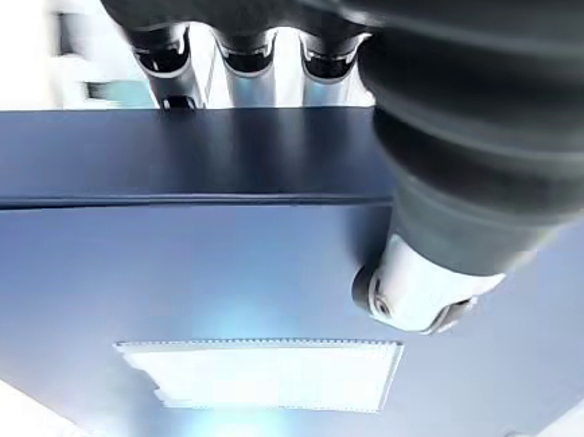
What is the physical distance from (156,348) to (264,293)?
0.057m

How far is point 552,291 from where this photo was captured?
0.397ft

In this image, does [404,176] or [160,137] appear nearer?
[404,176]

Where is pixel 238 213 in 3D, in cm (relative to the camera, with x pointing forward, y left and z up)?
(10.3, 1.3, 0.1)

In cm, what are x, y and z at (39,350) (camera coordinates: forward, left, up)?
(16.0, 9.7, -5.1)

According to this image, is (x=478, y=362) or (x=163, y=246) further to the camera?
(x=478, y=362)

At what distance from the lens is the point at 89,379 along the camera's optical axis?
0.597 ft

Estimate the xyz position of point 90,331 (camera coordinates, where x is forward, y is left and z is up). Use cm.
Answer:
(14.7, 7.1, -4.0)

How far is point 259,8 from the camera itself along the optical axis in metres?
0.074

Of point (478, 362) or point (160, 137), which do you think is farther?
point (478, 362)

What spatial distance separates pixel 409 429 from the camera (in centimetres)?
21.5

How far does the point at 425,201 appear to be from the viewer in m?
0.071

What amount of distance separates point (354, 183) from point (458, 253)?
3.2 centimetres

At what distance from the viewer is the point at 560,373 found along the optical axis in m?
0.161

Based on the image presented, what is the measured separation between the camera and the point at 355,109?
0.125 metres

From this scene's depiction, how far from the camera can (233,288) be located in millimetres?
126

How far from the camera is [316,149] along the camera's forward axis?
0.366ft

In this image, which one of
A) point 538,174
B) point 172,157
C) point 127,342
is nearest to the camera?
point 538,174

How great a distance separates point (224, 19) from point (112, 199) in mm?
50

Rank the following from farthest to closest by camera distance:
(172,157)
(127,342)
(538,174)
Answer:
(127,342), (172,157), (538,174)

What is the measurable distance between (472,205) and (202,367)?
138 millimetres

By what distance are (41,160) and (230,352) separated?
0.090 metres
